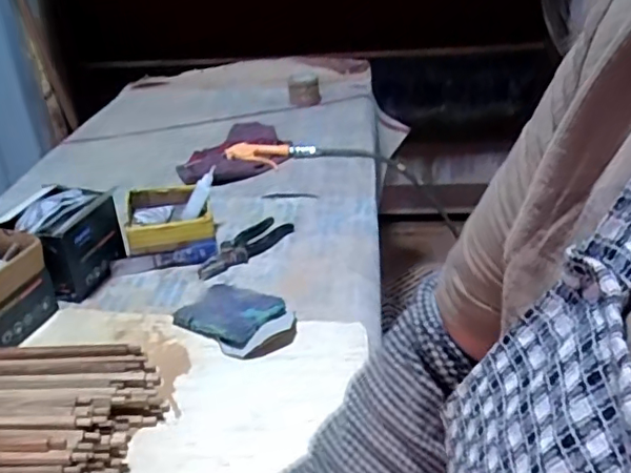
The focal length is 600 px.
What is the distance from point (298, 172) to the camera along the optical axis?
115.5 centimetres

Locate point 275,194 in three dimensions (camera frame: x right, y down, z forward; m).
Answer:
(-0.074, -0.075, 1.077)

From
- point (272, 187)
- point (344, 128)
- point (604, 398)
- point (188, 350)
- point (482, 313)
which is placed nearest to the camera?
point (604, 398)

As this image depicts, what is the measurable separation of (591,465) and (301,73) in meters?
1.399

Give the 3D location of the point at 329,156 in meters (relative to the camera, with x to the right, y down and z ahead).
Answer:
(0.028, -0.163, 1.213)

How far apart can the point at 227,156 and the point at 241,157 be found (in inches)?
1.30

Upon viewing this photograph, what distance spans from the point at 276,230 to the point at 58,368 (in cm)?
41.2

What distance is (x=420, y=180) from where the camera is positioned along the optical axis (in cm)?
210.1

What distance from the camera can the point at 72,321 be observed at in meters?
0.784

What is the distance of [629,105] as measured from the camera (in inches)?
8.68

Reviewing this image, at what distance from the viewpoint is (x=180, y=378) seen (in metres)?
0.701

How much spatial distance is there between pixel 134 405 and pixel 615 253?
1.795ft

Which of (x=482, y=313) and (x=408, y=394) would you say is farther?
(x=408, y=394)

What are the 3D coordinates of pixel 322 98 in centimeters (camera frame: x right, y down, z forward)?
(1.6, -33.4, 144.4)

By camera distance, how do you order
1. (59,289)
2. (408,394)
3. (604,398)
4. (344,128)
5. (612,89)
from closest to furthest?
1. (604,398)
2. (612,89)
3. (408,394)
4. (59,289)
5. (344,128)

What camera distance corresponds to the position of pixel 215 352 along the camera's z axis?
73.6cm

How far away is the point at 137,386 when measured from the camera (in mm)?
646

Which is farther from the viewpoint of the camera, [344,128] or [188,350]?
[344,128]

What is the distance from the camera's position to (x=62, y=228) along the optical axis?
0.798m

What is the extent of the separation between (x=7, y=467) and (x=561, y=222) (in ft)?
1.757

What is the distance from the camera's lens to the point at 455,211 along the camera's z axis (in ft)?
7.205

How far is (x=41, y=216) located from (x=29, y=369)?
22.9 cm
